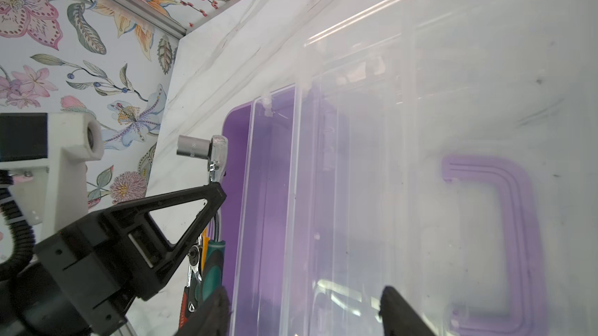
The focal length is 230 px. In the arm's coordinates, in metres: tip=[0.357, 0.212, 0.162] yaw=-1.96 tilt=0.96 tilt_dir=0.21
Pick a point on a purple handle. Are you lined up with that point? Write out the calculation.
Purple handle: pixel (517, 333)
Where the gripper would land if lowered straight down: (406, 268)
Gap right in the image ≈ 0.067 m
Gap up in the image ≈ -0.034 m
Image right, in the arm's axes = (cos(yaw), sin(yaw)) = (cos(-1.96), sin(-1.96)) = (-0.379, -0.925)
Image up, in the arm's axes = (-sin(yaw), cos(yaw)) = (0.925, -0.379)
Move = gap right * image right + gap up * image up = 0.067 * (-0.379, -0.925) + (-0.034) * (0.925, -0.379) = (-0.057, -0.049) m
New position = tip + move = (0.357, 0.212) + (-0.057, -0.049) = (0.300, 0.163) m
Length of the move = sqrt((-0.057)^2 + (-0.049)^2) = 0.075 m
Lined up (within 0.02 m)? 0.075 >= 0.02, so no
